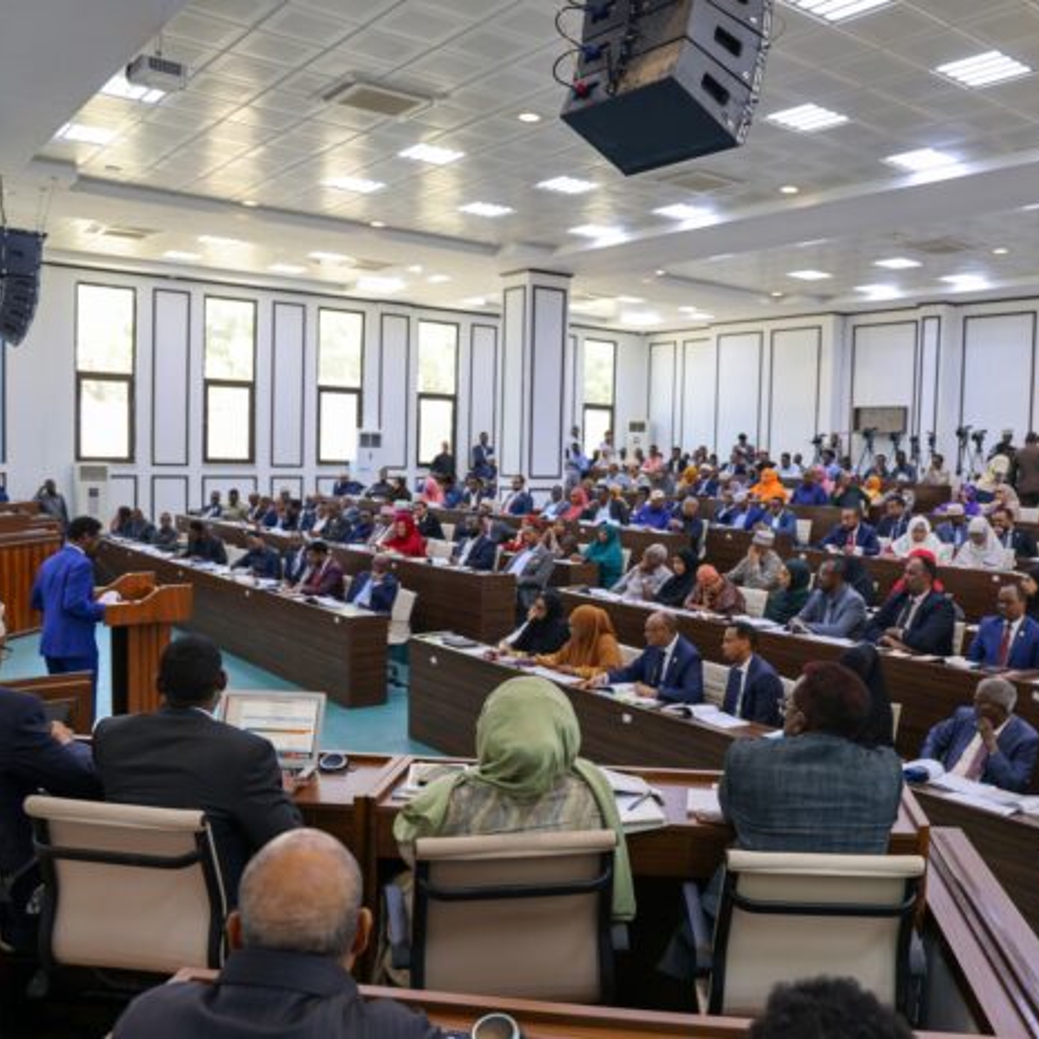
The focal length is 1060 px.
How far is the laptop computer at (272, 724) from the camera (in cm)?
326.0
